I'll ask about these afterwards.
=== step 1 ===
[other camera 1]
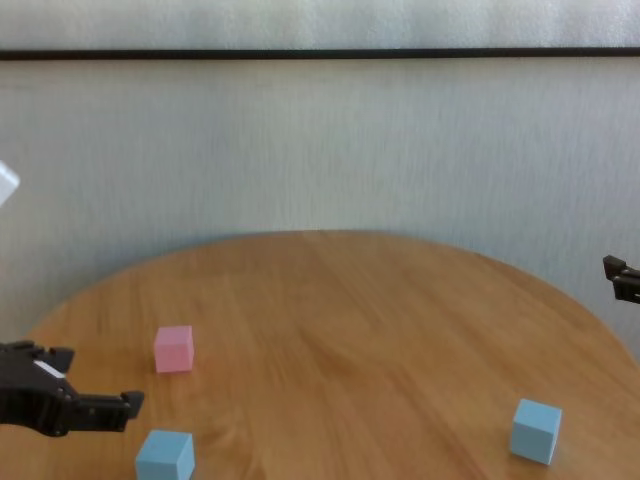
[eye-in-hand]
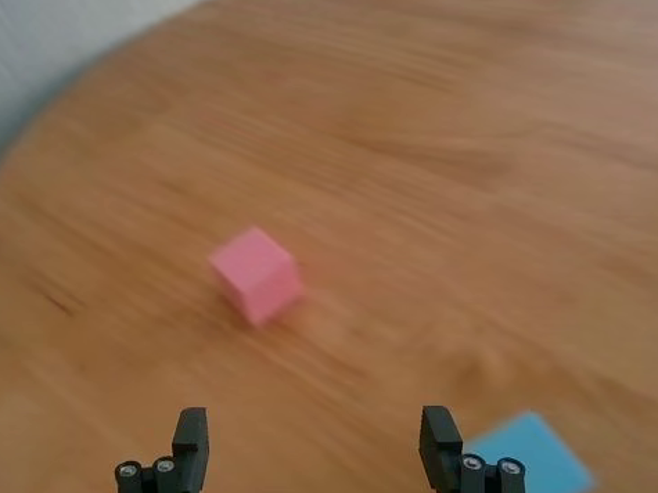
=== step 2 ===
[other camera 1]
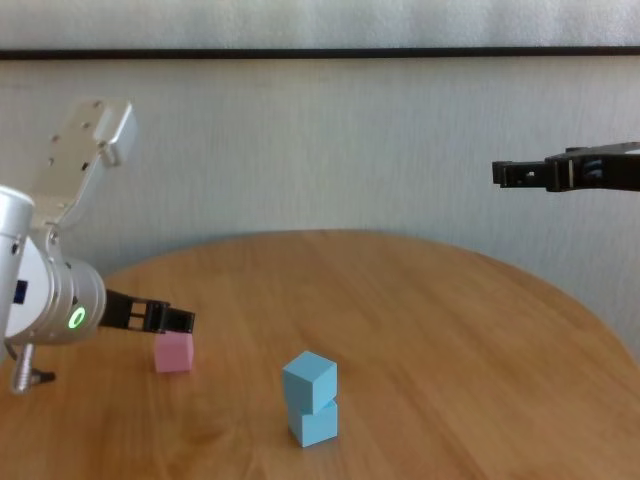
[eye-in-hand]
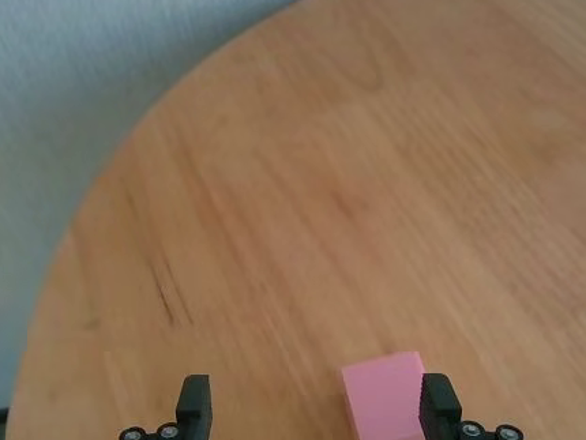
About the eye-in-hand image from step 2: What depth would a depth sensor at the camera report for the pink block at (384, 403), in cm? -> Approximately 19 cm.
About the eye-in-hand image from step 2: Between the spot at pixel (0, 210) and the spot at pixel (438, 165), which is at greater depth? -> The spot at pixel (0, 210), it's more distant.
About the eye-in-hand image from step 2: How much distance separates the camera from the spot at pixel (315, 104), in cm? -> Approximately 33 cm.
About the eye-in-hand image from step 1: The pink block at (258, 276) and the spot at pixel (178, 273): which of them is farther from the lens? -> That would be the spot at pixel (178, 273).
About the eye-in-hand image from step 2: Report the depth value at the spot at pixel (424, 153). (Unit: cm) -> About 30 cm from the camera.
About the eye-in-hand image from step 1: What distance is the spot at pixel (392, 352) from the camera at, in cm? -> Close to 26 cm.
